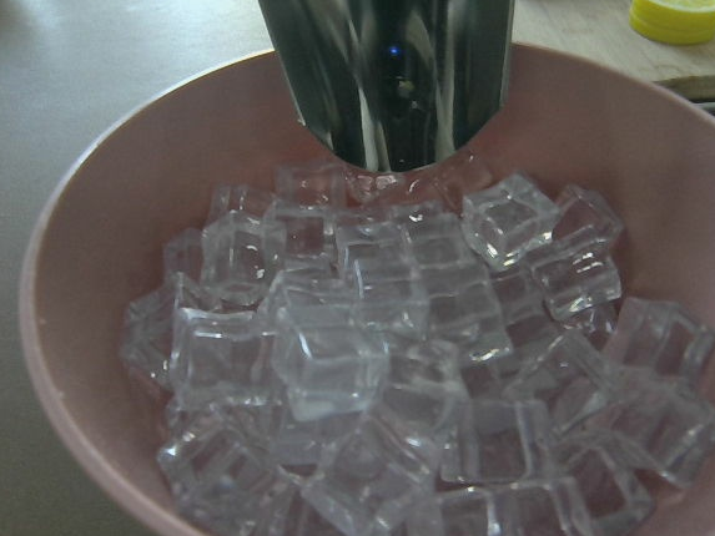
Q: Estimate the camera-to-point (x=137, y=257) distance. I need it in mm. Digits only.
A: 192
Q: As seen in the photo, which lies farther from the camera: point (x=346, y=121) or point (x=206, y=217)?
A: point (x=206, y=217)
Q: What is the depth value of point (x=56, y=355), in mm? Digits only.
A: 131
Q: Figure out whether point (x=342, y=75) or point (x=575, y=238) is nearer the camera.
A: point (x=342, y=75)
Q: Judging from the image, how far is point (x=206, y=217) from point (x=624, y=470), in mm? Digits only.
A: 163
